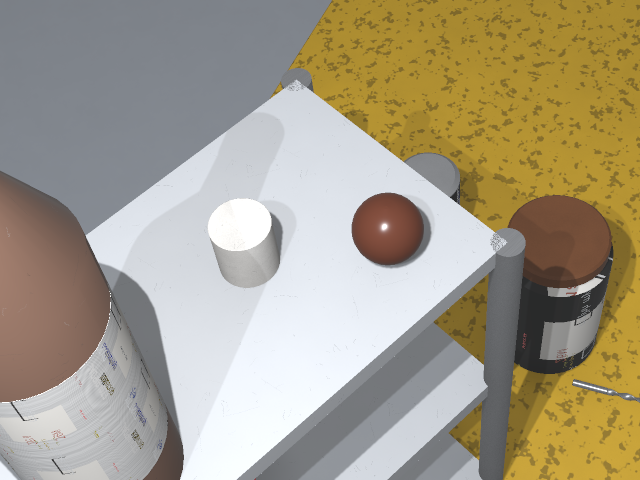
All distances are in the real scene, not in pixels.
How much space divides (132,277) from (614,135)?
612 mm

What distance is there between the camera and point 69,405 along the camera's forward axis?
446 mm

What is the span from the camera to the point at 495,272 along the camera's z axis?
0.641 meters

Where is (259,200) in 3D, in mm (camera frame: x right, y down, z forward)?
(-36, -23, 661)

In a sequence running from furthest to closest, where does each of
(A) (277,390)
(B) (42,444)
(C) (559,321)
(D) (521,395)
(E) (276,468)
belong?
1. (D) (521,395)
2. (C) (559,321)
3. (E) (276,468)
4. (A) (277,390)
5. (B) (42,444)

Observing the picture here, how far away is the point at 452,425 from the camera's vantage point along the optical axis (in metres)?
0.756

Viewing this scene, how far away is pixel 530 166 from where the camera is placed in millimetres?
1081

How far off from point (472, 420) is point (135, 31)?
1706 mm

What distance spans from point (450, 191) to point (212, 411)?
0.384 meters

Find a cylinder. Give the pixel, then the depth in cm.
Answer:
(244,242), 59.9 cm

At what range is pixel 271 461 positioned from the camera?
58.1 cm

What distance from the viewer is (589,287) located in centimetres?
84.8

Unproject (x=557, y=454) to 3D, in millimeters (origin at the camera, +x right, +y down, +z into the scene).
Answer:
(193, 174, 915)

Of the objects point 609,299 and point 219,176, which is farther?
point 609,299

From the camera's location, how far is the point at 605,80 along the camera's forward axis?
1.133 meters

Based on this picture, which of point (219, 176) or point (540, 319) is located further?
point (540, 319)

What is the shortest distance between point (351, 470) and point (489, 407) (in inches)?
4.48

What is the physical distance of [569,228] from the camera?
85.7 cm
